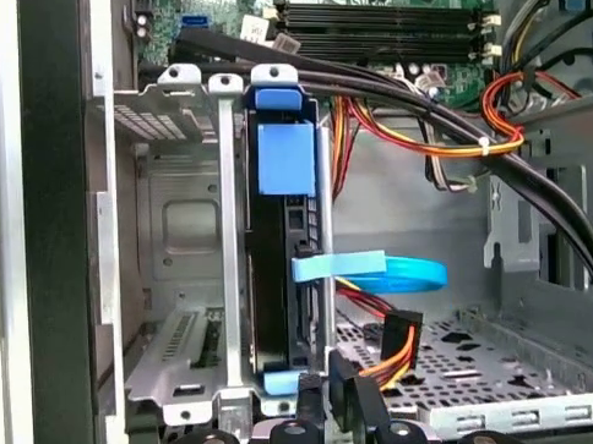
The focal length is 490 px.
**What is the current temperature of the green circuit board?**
The temperature of the circuit board cannot be determined from the photo.

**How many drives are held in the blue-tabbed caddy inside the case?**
There is one drive held in the caddy.

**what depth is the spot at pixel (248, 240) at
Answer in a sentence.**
Looking through the camera, the spot at pixel (248, 240) is about 184 millimetres away.

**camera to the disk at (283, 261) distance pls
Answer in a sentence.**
From the lens, the disk at (283, 261) is about 186 millimetres away.

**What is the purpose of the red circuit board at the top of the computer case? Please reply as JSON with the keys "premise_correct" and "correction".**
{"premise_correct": false, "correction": "The circuit board at the top of the case is green, not red."}

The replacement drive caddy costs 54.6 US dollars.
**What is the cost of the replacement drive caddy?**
54.6 US dollars

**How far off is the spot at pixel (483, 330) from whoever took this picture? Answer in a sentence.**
The distance from the camera to the spot at pixel (483, 330) comes out to 307 millimetres.

